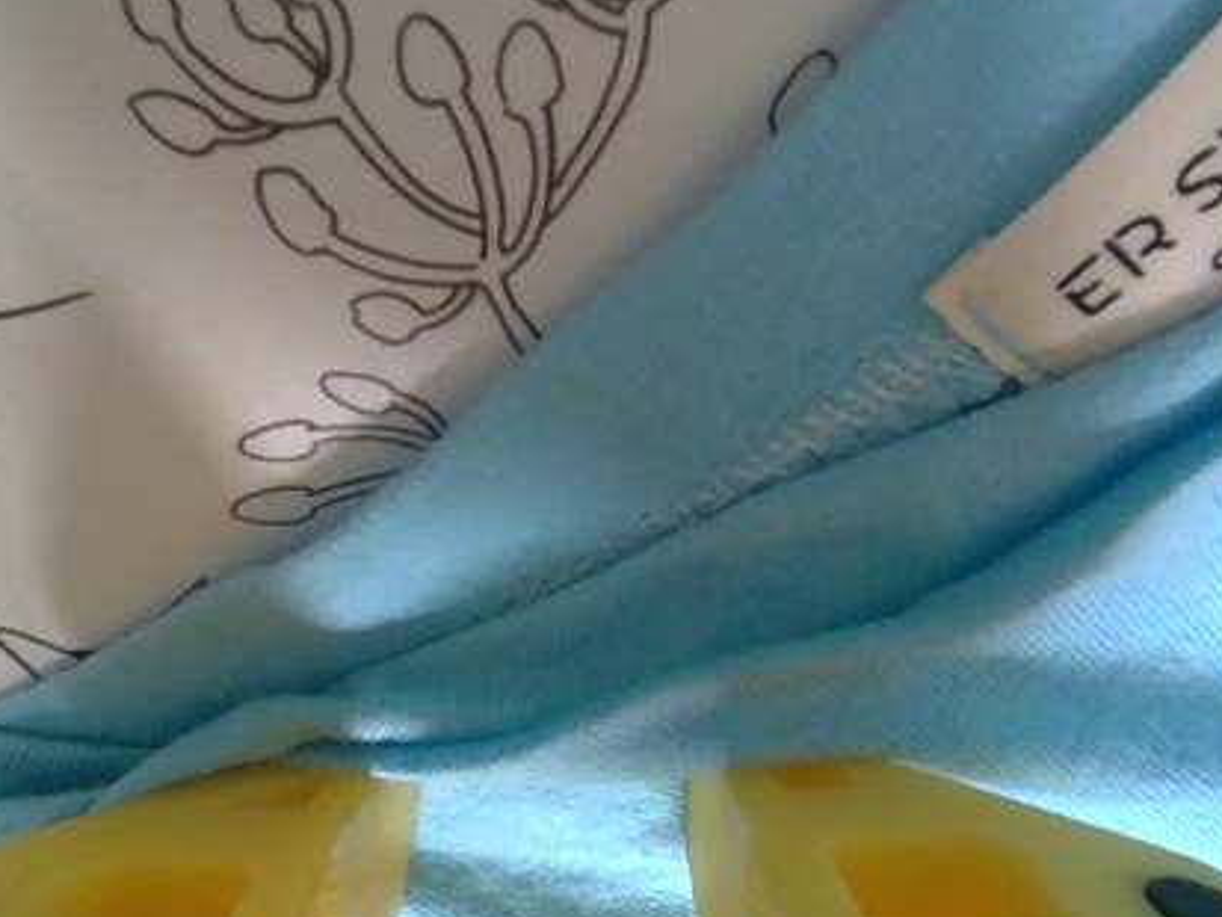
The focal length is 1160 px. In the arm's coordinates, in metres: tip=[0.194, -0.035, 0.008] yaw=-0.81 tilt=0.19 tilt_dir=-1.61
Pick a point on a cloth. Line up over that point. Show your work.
Cloth: at (755, 519)
Going straight down, the gripper lands at: (535, 766)
Error right in the picture ≈ 0.013 m
Error up in the picture ≈ 0.030 m
Picture right, in the arm's axes = (cos(yaw), sin(yaw)) = (cos(-0.81), sin(-0.81)) = (0.689, -0.724)
Picture up, in the arm's axes = (-sin(yaw), cos(yaw)) = (0.724, 0.689)
Move = error right · picture right + error up · picture up = 0.013 · (0.689, -0.724) + 0.030 · (0.724, 0.689) = (0.031, 0.011) m
New position = tip + move = (0.194, -0.035) + (0.031, 0.011) = (0.225, -0.024) m
Distance to move = √(0.031² + 0.011²) = 0.033 m
Already lined up (within 0.02 m)? 0.033 ≥ 0.02, so no
